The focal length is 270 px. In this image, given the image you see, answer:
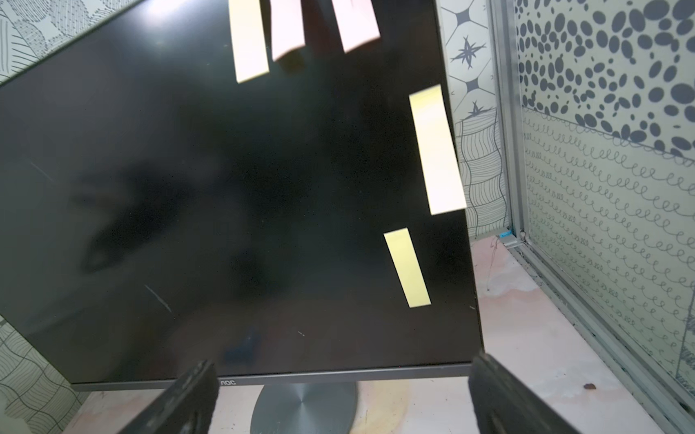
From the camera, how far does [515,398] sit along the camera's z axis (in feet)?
0.249

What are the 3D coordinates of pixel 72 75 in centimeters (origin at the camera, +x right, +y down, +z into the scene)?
(-20.8, -10.0, 20.0)

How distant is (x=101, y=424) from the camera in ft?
2.047

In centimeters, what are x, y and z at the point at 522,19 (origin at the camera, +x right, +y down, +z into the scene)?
(28.3, -29.9, 44.6)

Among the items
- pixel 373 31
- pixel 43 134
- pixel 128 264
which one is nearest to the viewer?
pixel 373 31

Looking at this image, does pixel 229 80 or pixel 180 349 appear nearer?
pixel 229 80

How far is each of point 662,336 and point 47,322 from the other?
0.826 m

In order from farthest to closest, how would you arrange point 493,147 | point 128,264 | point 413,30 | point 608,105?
point 493,147
point 608,105
point 128,264
point 413,30

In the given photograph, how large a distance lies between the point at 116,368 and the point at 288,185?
0.402 metres

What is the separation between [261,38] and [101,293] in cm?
34.1

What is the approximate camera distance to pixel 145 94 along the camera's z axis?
0.198 m

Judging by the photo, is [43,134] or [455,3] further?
[455,3]

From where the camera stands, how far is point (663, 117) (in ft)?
0.928

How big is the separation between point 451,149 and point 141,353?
44.0 centimetres

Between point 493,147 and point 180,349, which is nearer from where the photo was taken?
point 180,349

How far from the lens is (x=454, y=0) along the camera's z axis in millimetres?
474

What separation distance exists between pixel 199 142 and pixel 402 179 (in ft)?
0.518

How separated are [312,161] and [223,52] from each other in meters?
0.087

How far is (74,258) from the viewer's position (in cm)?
29.4

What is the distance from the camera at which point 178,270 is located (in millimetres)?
277

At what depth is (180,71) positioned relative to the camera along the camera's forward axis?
187 millimetres

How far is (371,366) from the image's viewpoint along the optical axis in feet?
0.978

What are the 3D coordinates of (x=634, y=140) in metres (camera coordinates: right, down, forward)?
(0.329, -0.082, 0.322)
